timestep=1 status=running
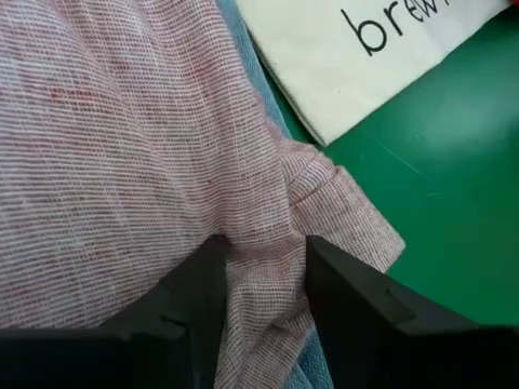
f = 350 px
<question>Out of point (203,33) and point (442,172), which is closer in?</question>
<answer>point (203,33)</answer>
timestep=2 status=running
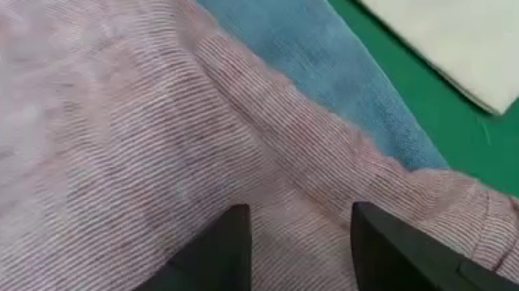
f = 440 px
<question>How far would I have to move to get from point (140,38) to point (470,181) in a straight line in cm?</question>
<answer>10.8 centimetres</answer>
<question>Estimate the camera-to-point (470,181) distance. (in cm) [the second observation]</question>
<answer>13.7 centimetres</answer>
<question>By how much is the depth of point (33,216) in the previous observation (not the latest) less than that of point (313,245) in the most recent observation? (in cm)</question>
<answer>3.7 centimetres</answer>
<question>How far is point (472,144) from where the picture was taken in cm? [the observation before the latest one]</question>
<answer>24.0 centimetres</answer>
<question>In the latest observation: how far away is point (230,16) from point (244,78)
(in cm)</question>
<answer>3.7 centimetres</answer>
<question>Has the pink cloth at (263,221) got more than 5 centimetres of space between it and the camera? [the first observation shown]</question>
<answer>yes</answer>
